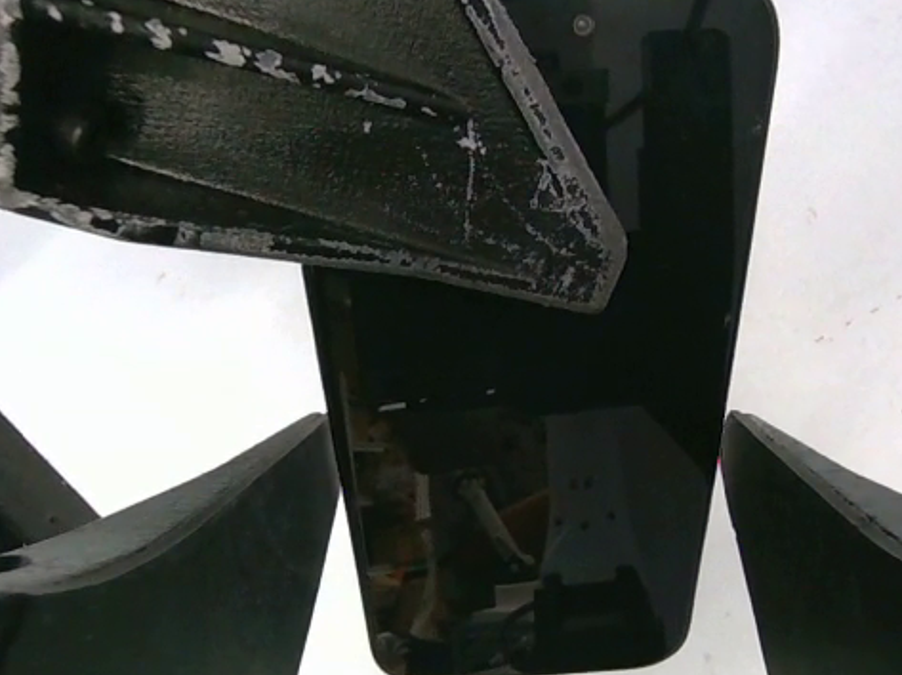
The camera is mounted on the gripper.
Query: What is the distance that the fingertips are from the phone @ (x=529, y=447), in mm?
Result: 13
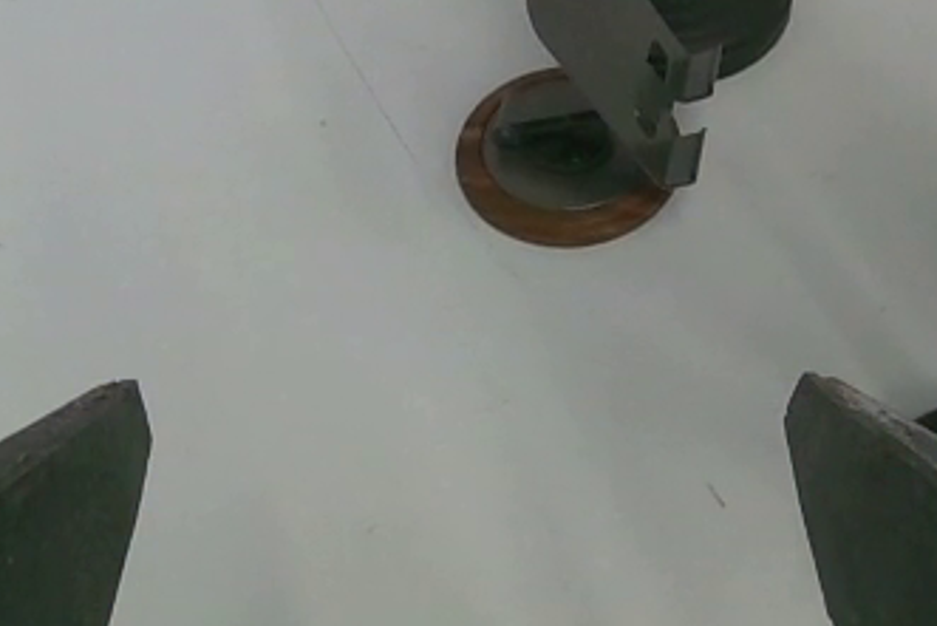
Query: What is the distance that the fingertips are from the brown disc @ (x=578, y=228), in mm?
Result: 290
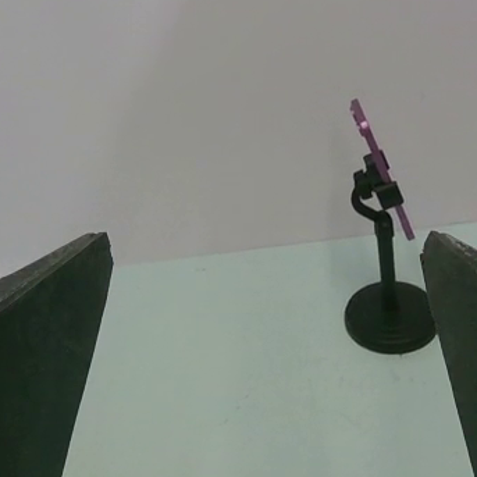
Query: What is the distance that the fingertips are from the purple phone @ (x=356, y=110), in mm?
Result: 393
